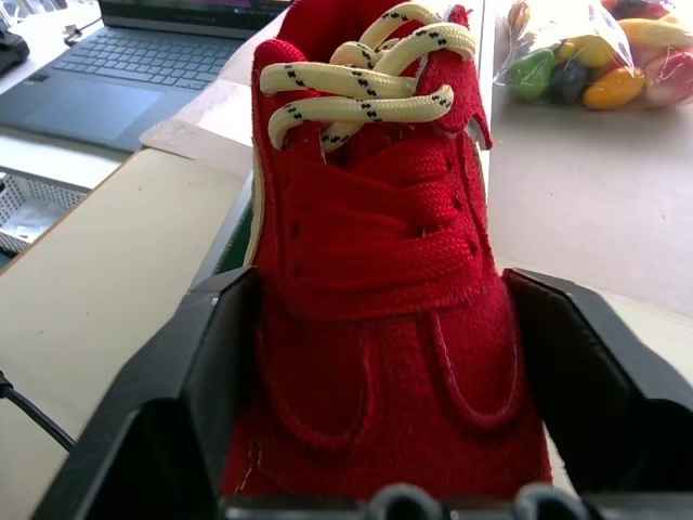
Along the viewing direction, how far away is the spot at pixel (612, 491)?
66 mm

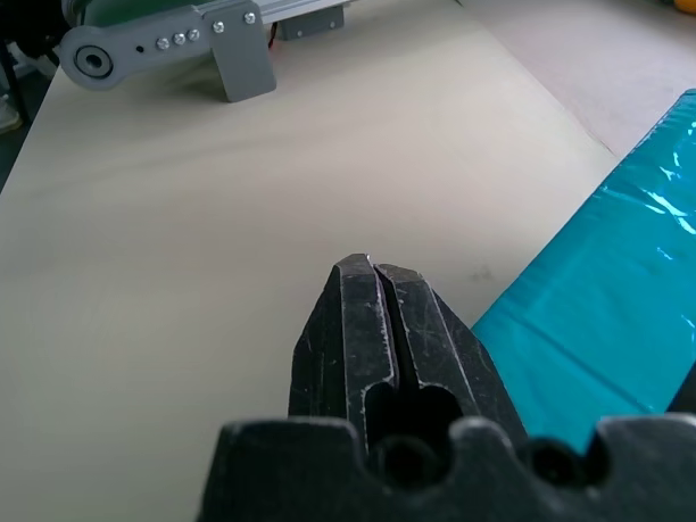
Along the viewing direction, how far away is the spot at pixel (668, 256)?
112 mm

